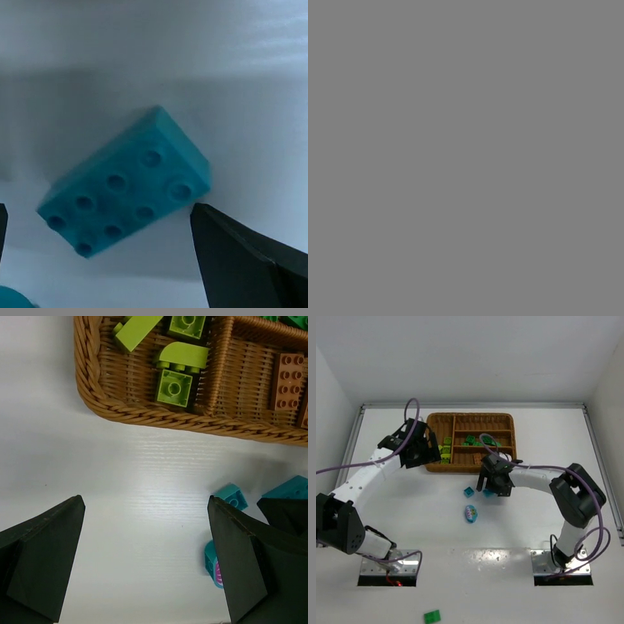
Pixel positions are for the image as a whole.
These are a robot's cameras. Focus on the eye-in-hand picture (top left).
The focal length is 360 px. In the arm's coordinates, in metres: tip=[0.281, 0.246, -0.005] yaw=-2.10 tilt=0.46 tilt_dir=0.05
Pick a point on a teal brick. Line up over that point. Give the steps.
Teal brick: pixel (126, 181)
Going straight down, the gripper lands at: (98, 211)
Offset right in the picture ~ 0.012 m
Offset up in the picture ~ 0.022 m
Picture right, in the arm's axes = (cos(yaw), sin(yaw)) = (cos(-2.10), sin(-2.10)) = (-0.505, -0.863)
Picture up, in the arm's axes = (-sin(yaw), cos(yaw)) = (0.863, -0.505)
Move = offset right * picture right + offset up * picture up = 0.012 * (-0.505, -0.863) + 0.022 * (0.863, -0.505) = (0.013, -0.021) m
Goal = tip + move = (0.281, 0.246) + (0.013, -0.021) = (0.294, 0.225) m
Distance to move = sqrt(0.013**2 + (-0.021)**2) = 0.025 m
Lined up to begin with (within 0.02 m)? 0.025 >= 0.02, so no
